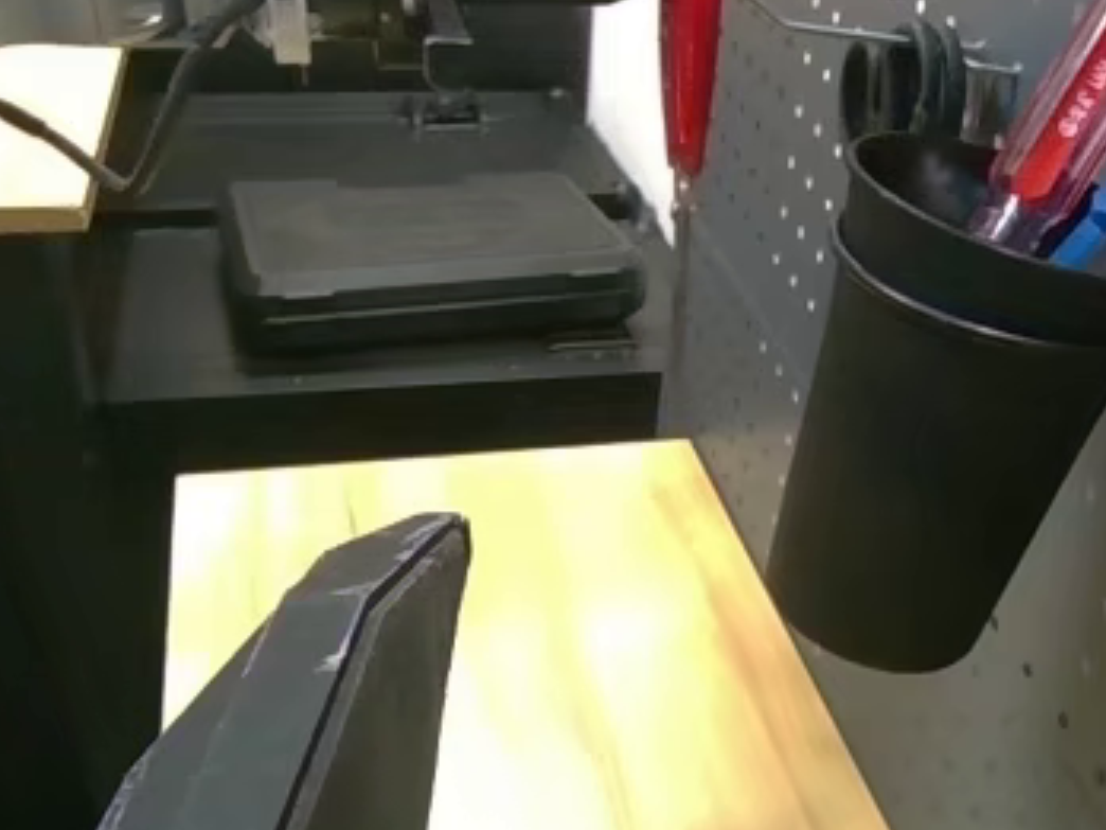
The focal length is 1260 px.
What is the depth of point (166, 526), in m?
0.98
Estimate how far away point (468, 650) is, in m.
0.60
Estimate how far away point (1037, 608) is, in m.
0.42
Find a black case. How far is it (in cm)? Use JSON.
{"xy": [332, 262], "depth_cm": 102.5}
